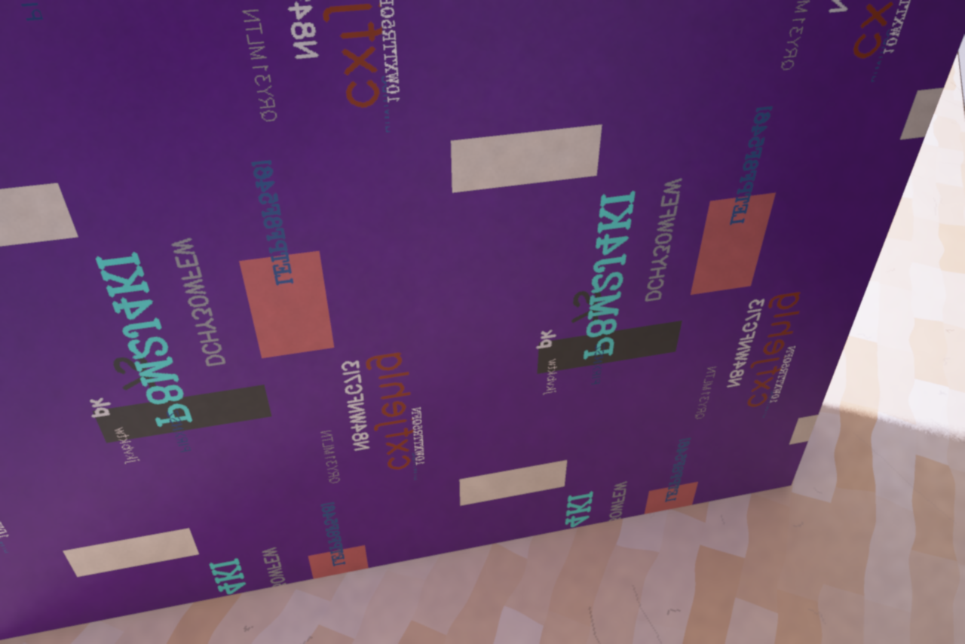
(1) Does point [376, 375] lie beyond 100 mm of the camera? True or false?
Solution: true
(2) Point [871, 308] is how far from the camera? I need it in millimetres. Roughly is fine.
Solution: Close to 398 mm.
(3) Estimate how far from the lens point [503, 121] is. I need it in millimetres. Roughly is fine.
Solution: I'd say 188 mm.
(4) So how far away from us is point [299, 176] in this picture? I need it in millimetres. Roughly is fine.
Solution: Close to 185 mm.
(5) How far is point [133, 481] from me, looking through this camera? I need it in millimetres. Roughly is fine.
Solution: Around 234 mm.
